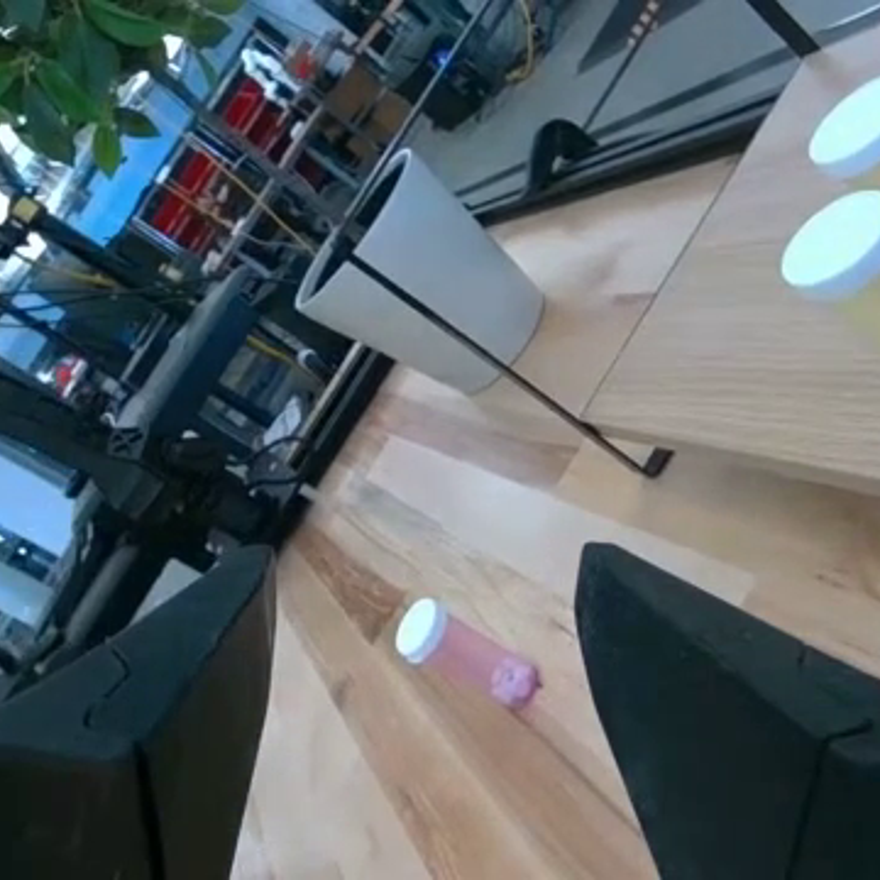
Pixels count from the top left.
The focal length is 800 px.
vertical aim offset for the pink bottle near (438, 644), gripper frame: Down 14 cm
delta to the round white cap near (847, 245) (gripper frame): Right 10 cm / up 4 cm / forward 9 cm
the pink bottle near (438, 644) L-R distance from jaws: Right 2 cm
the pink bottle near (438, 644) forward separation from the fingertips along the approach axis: 19 cm
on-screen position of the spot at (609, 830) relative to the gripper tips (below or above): Below
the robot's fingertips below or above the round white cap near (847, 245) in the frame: Below
